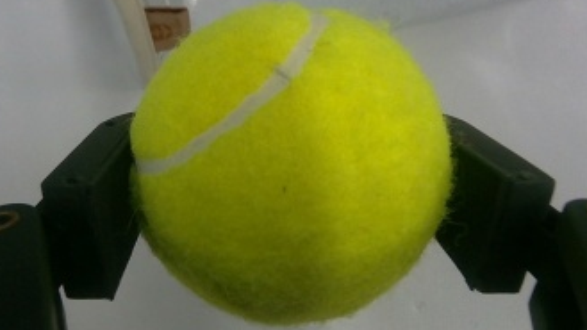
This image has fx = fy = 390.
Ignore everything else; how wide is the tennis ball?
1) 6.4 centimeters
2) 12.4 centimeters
1) 6.4 centimeters
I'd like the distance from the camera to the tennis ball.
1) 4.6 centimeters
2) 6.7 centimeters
2) 6.7 centimeters
